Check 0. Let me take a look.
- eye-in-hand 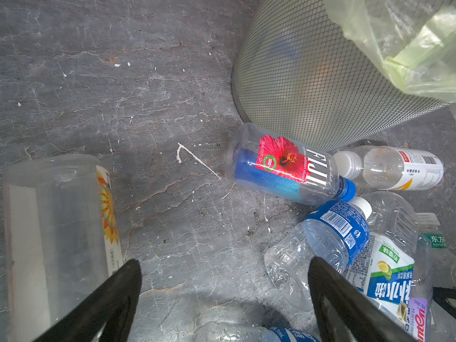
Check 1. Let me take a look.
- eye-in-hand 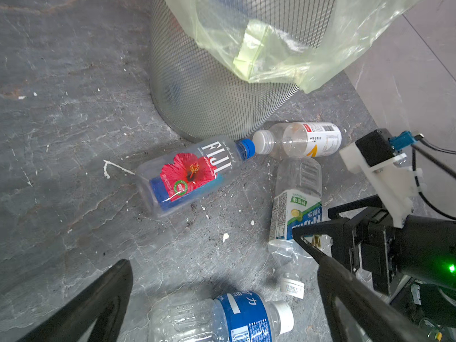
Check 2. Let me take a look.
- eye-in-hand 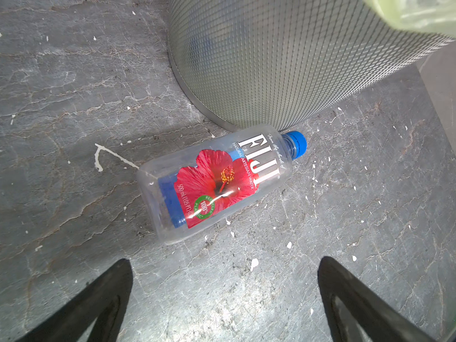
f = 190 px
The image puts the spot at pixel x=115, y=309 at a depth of 8.8 cm.
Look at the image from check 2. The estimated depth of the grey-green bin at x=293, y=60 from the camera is 13.2 cm.
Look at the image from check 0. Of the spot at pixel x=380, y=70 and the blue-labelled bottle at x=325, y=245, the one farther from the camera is the blue-labelled bottle at x=325, y=245.
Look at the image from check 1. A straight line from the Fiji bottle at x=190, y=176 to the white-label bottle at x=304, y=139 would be 22.6 cm long.
